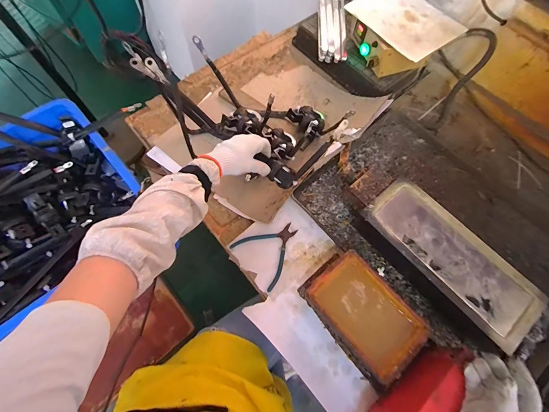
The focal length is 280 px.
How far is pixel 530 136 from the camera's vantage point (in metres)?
0.770

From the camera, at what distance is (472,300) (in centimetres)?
51.8

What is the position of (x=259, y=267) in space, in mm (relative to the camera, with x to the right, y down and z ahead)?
(-33, 132, 612)

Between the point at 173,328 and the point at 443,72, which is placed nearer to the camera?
the point at 173,328

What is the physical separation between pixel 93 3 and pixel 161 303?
1873 millimetres

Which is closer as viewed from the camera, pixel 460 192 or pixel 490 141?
pixel 460 192

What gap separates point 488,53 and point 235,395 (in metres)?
0.959

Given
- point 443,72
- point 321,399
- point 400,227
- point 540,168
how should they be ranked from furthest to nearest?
point 443,72 > point 540,168 > point 400,227 > point 321,399

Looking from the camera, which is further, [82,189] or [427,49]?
[427,49]

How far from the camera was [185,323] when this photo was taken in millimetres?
673

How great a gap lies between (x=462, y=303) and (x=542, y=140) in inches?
22.91

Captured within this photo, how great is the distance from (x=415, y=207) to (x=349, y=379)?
0.359 meters

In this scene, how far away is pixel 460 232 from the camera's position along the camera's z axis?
56.8cm

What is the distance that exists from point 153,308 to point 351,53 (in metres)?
0.876

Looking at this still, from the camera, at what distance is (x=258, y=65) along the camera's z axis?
0.889m

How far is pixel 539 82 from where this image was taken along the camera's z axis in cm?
70.9

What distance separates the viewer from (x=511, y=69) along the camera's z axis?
737mm

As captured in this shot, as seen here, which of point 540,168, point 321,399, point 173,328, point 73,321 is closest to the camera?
point 73,321

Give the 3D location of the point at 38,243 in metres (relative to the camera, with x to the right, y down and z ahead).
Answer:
(-0.504, 0.079, 0.608)

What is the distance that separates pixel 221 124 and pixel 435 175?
0.573m

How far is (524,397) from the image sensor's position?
1.233ft

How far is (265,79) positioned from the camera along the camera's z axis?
2.826 ft

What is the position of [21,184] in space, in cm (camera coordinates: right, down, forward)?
(-53.3, -4.5, 59.9)
